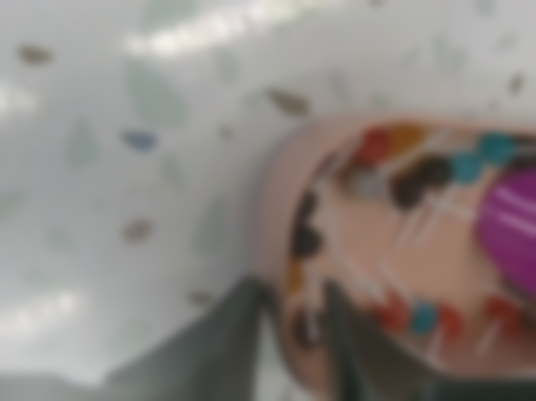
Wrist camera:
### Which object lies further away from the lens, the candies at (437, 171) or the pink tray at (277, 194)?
The candies

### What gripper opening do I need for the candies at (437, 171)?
1.2 cm

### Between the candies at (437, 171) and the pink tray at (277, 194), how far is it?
6.8 cm

